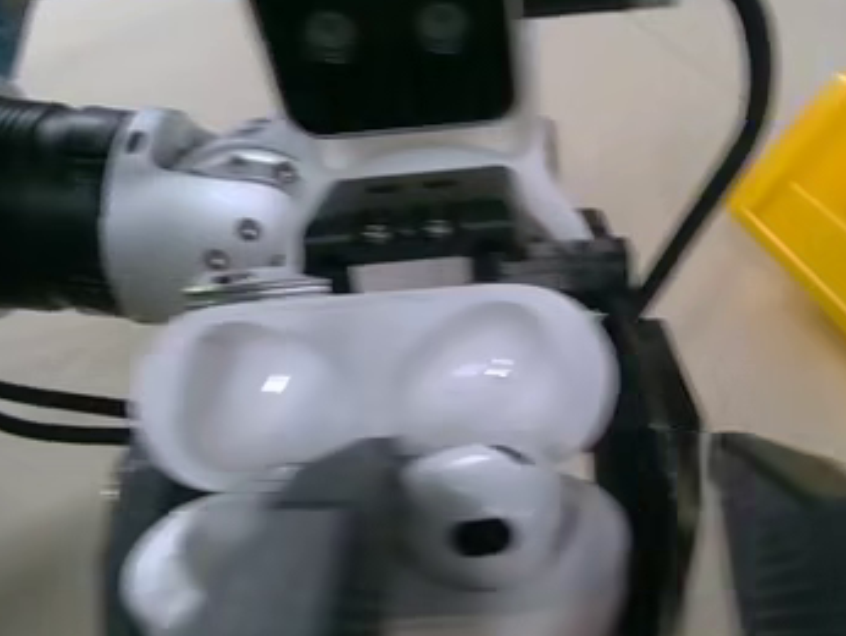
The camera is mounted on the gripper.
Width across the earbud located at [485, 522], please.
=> 0.6 in
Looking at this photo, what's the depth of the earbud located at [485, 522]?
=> 4.0 in
